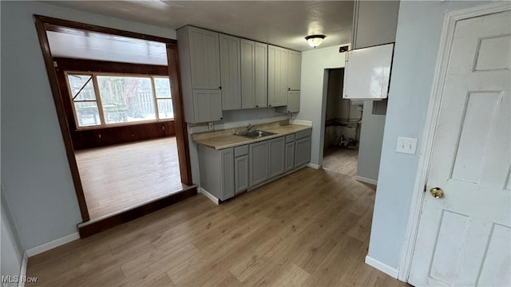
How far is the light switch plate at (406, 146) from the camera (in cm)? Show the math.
Edge pixels: (396, 143), (416, 146)
Physical size ≈ 15.8 cm
Size in pixels = sqrt((416 - 396)^2 + (146 - 143)^2) = 20 px
Focal length ≈ 210 px
Depth = focal length * physical size / size in pixels = 210 * 15.8 / 20 = 165.9 cm
